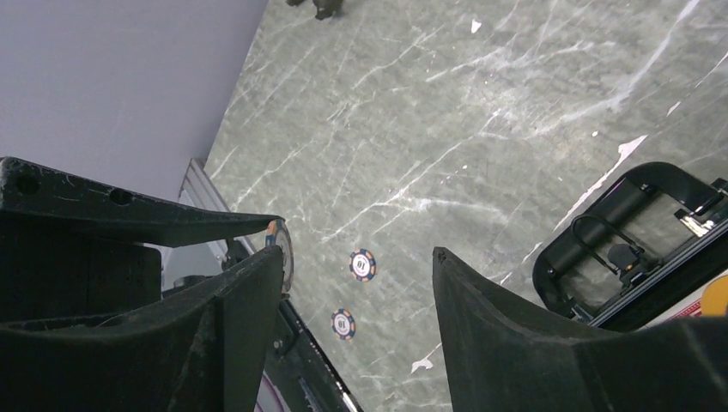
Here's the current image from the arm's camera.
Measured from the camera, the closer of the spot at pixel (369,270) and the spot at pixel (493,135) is the spot at pixel (493,135).
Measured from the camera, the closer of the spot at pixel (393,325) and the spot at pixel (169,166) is the spot at pixel (393,325).
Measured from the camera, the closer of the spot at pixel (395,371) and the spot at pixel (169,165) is the spot at pixel (395,371).
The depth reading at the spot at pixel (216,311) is 8.5 centimeters.
